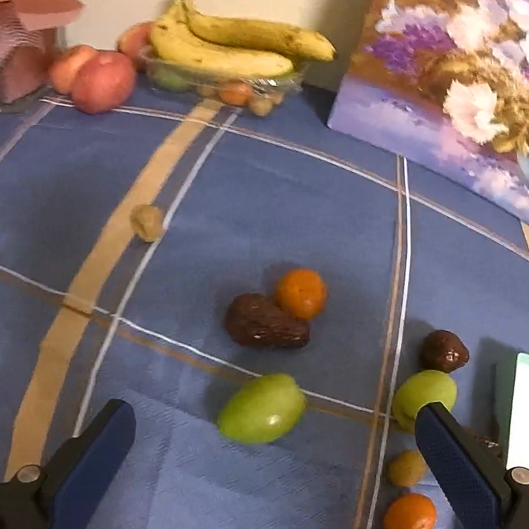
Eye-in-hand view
How much jaw opening does the green fruit near [265, 408] require? (in centimetres) Return JSON.
Answer: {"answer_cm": 4.8}
Let me know the depth of the small yellow fruit near [408, 468]. (in centimetres) Return JSON.
Answer: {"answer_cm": 18.6}
please estimate depth for the green fruit near [265, 408]
(in centimetres) Return JSON.
Answer: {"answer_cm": 17.7}
Using depth, how far is the small yellow fruit near [408, 468] from the green fruit near [265, 408]? (in centimetres) Return JSON.
Answer: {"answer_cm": 10.4}
